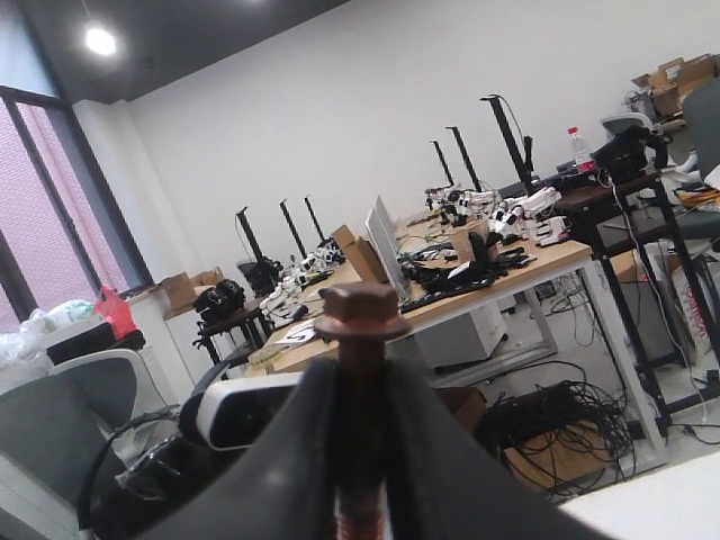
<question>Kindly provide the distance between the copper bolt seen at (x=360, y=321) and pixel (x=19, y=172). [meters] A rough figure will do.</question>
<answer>About 4.4 m, straight-line.</answer>
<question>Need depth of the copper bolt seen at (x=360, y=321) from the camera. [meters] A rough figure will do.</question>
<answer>About 0.1 m.</answer>
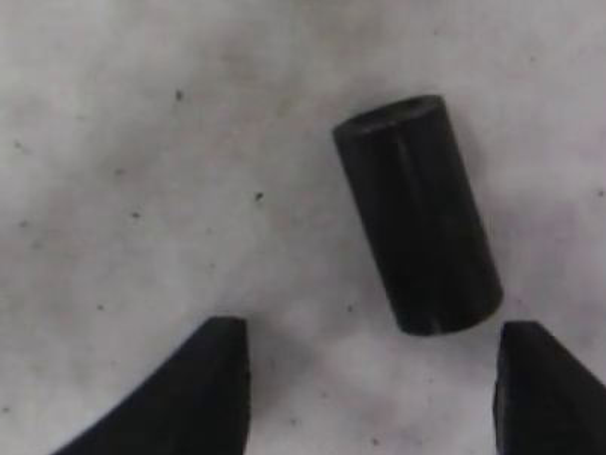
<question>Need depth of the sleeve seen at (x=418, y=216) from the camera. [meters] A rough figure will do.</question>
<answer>About 0.1 m.</answer>
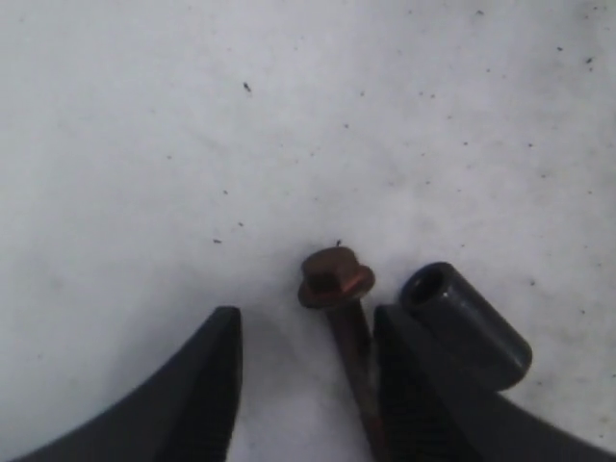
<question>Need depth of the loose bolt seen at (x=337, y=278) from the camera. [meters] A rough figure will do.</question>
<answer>About 0.1 m.</answer>
